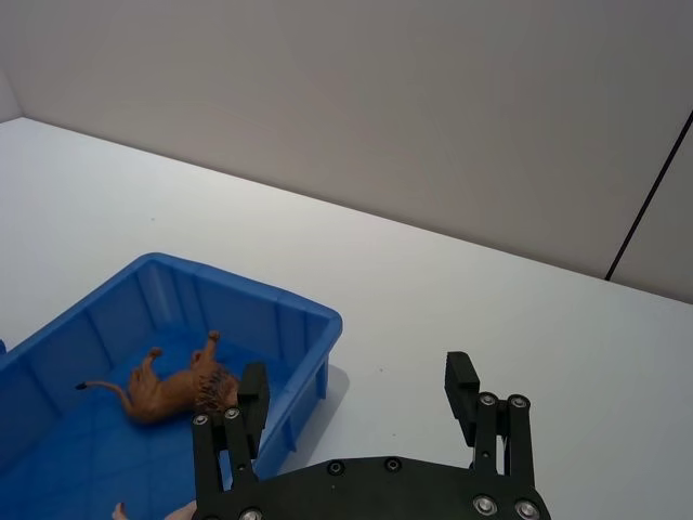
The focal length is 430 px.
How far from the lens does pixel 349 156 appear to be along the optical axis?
521 millimetres

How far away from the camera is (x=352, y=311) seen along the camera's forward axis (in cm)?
40.5

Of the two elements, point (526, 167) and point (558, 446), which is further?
point (526, 167)

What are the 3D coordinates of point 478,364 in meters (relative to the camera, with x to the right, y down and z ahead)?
(0.113, 0.088, 0.359)

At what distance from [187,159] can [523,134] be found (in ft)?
1.557

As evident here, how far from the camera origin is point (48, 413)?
28.8 cm

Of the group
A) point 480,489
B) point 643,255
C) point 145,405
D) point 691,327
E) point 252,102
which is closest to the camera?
point 480,489

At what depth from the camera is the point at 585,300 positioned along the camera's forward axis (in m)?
0.422

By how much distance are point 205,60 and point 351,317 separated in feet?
1.261

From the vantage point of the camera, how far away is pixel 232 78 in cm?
53.5

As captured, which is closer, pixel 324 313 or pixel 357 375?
pixel 324 313

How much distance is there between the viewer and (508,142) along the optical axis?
0.427 meters

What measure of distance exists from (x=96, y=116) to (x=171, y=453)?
2.021 ft

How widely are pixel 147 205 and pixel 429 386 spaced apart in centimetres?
41.9

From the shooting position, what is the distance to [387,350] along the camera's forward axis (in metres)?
0.368

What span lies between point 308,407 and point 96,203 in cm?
42.4

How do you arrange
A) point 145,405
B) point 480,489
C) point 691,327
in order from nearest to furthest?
point 480,489 → point 145,405 → point 691,327

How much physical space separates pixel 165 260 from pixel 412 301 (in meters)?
0.227

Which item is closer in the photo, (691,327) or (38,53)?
(691,327)

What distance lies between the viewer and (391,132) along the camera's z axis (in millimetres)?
479

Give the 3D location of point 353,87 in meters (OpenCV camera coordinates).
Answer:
(0.010, -0.192, 0.470)

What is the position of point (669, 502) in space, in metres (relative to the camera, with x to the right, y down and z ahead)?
(0.209, 0.156, 0.273)

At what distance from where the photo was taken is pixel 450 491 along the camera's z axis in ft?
0.348
